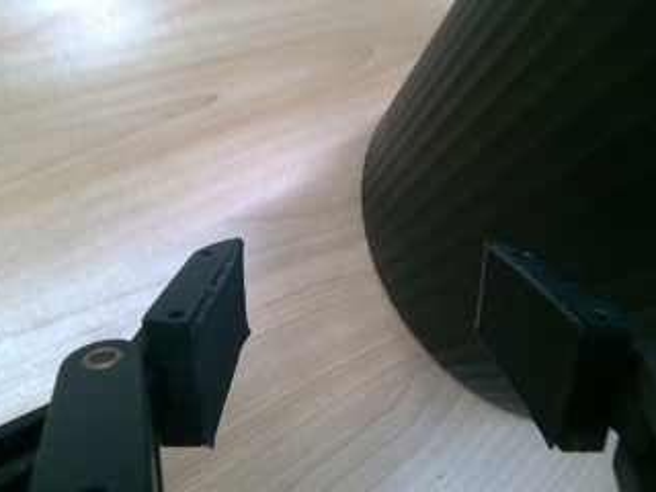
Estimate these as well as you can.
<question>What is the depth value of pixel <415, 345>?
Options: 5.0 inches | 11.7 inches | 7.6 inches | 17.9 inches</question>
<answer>7.6 inches</answer>
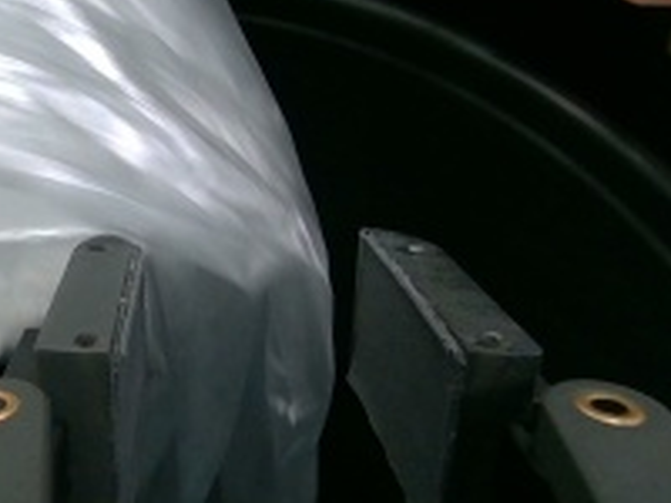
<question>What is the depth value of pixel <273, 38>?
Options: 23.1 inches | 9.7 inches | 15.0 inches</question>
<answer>9.7 inches</answer>
